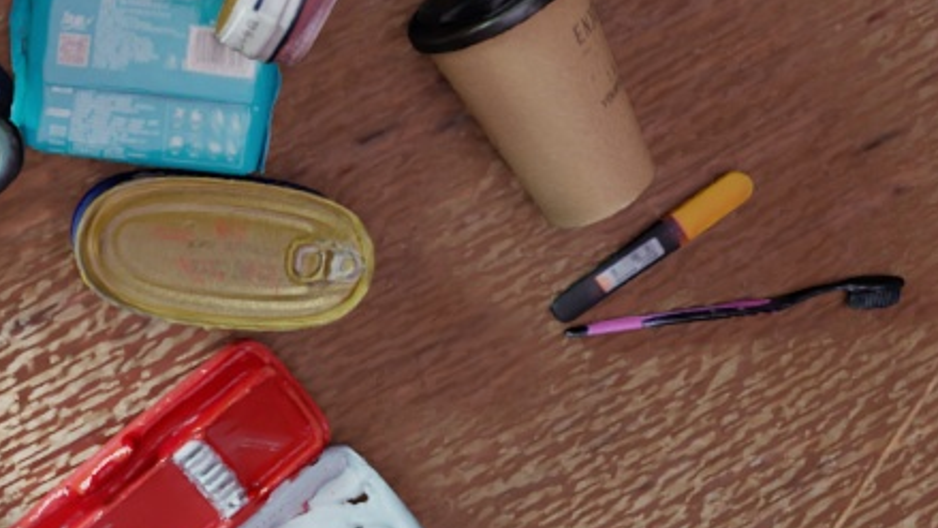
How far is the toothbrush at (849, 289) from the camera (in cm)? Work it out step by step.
Edge pixels: (565, 327), (901, 293)
True size across the view: about 17.9 cm
Size in the image = sqrt((901 - 565)^2 + (327 - 293)^2) = 338 px
Focal length: about 1960 px
Distance = focal length * true size / size in the image = 1960 * 17.9 / 338 = 103.8 cm
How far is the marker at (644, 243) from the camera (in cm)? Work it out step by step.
Edge pixels: (551, 315), (750, 177)
True size across the view: about 12.7 cm
Size in the image = sqrt((750 - 551)^2 + (315 - 177)^2) = 242 px
Distance = focal length * true size / size in the image = 1960 * 12.7 / 242 = 102.9 cm
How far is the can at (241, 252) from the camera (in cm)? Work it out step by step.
Edge pixels: (72, 243), (375, 264)
True size across the view: about 15.1 cm
Size in the image = sqrt((375 - 72)^2 + (264 - 243)^2) = 304 px
Distance = focal length * true size / size in the image = 1960 * 15.1 / 304 = 97.4 cm
